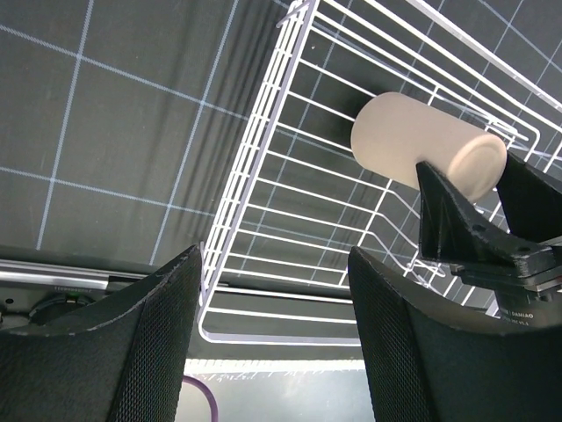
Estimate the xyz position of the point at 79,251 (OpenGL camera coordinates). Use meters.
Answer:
(-0.199, -0.037, -0.336)

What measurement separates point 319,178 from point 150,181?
0.608 feet

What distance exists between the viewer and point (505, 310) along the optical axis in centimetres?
24.0

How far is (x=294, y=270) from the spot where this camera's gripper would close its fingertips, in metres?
0.304

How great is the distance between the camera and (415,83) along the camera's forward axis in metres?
0.400

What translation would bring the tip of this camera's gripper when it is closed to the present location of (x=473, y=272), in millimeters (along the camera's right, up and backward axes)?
(131, -21, -78)

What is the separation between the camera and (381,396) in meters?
0.103

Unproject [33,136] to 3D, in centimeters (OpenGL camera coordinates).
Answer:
(-20.7, 6.3, -28.4)

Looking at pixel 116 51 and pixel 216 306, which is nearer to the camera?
pixel 116 51

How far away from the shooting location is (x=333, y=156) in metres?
0.400

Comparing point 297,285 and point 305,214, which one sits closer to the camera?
point 305,214

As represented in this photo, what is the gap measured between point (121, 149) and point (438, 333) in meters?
0.314

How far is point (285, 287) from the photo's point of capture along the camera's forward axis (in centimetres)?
45.4

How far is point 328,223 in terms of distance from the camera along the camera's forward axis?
436 millimetres

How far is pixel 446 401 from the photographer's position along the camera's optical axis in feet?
0.221

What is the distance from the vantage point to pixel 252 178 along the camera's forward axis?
0.813ft

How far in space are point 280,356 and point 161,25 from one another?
1.431 feet

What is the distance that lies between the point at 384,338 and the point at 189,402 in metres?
0.461

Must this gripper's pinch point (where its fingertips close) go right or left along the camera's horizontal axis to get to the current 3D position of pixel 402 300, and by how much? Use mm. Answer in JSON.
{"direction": "right", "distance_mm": 34}

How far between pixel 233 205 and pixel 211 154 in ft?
0.195

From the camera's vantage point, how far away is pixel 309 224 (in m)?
0.427

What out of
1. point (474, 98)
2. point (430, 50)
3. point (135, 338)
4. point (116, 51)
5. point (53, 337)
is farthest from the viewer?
point (474, 98)

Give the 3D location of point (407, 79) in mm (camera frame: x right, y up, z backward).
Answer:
(143, 152, -392)

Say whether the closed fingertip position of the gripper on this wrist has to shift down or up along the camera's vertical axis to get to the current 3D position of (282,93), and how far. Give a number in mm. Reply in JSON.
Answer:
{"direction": "up", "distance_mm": 98}

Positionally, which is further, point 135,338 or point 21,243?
point 21,243

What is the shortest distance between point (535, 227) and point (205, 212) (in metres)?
0.301

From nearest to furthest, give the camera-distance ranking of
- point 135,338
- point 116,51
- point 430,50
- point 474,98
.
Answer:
point 135,338
point 116,51
point 430,50
point 474,98
